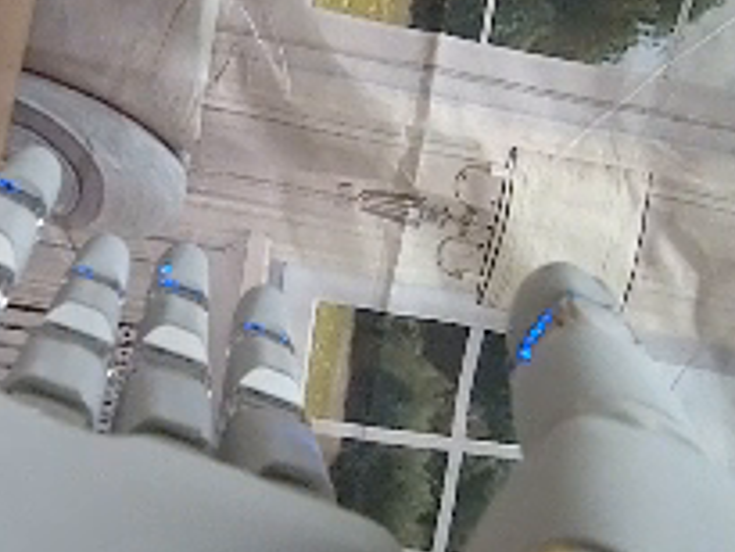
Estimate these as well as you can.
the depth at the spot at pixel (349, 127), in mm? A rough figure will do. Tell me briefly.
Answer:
The spot at pixel (349, 127) sits about 575mm away.
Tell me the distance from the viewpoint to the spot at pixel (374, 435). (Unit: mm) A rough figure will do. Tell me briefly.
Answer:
612mm, roughly.
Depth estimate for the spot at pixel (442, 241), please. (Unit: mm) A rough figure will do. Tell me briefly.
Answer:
Looks like 603mm.
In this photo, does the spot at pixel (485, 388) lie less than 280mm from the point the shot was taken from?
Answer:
nope
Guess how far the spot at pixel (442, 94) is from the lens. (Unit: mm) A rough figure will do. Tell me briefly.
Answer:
581mm, roughly.
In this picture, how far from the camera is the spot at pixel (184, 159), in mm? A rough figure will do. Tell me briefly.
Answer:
557mm.
